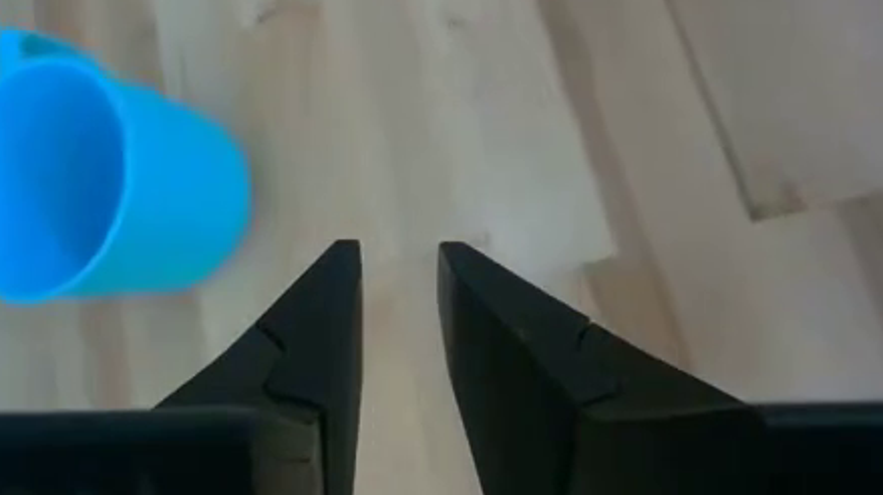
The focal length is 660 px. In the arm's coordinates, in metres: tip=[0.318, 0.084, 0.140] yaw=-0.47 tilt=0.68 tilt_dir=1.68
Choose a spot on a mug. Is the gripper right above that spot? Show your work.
Mug: pixel (95, 192)
Where the gripper would land: (545, 279)
Offset right in the image ≈ -0.188 m
Offset up in the image ≈ 0.038 m
Image right, in the arm's axes = (cos(yaw), sin(yaw)) = (cos(-0.47), sin(-0.47)) = (0.892, -0.453)
Image up, in the arm's axes = (-sin(yaw), cos(yaw)) = (0.453, 0.892)
Move = offset right * image right + offset up * image up = -0.188 * (0.892, -0.453) + 0.038 * (0.453, 0.892) = (-0.150, 0.119) m
New position = tip + move = (0.318, 0.084) + (-0.150, 0.119) = (0.168, 0.203) m
Distance to move = sqrt((-0.150)^2 + 0.119^2) = 0.191 m
Lined up (within 0.02 m)? 0.191 >= 0.02, so no
